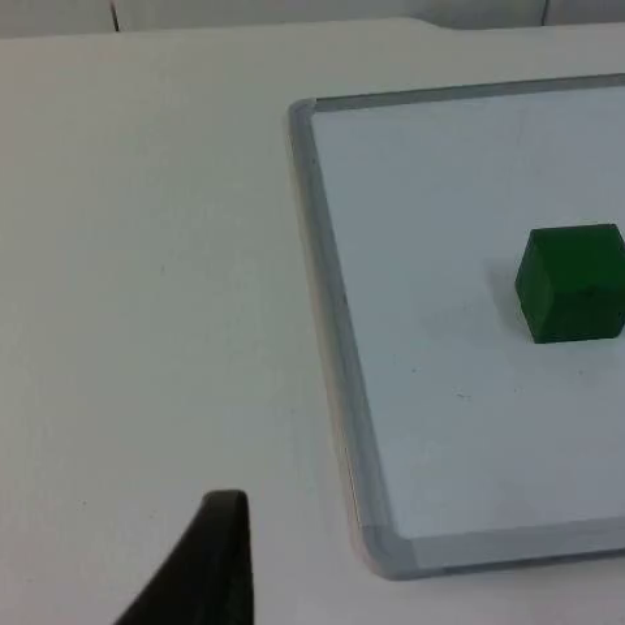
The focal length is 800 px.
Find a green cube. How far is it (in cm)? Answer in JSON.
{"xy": [578, 280], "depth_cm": 44.0}
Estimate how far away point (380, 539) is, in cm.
40.0
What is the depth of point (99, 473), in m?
0.429
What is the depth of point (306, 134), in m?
0.611
